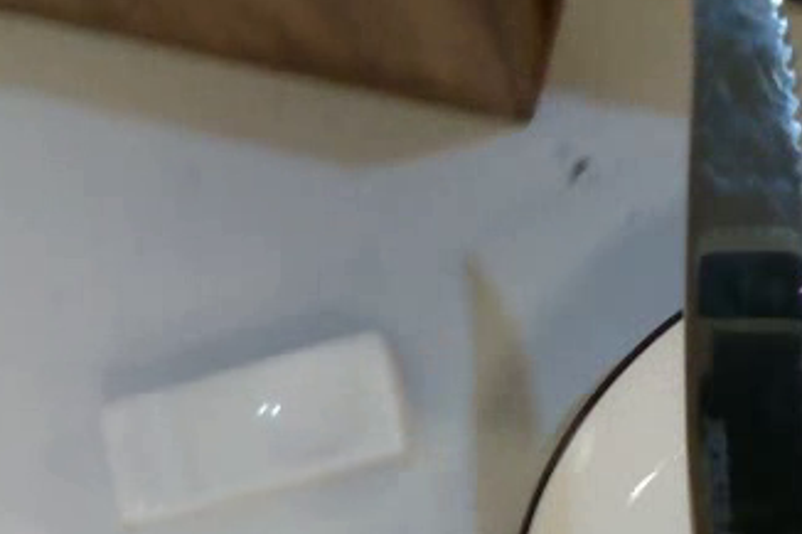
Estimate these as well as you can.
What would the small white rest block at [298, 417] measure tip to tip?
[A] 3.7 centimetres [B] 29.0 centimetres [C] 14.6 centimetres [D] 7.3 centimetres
D
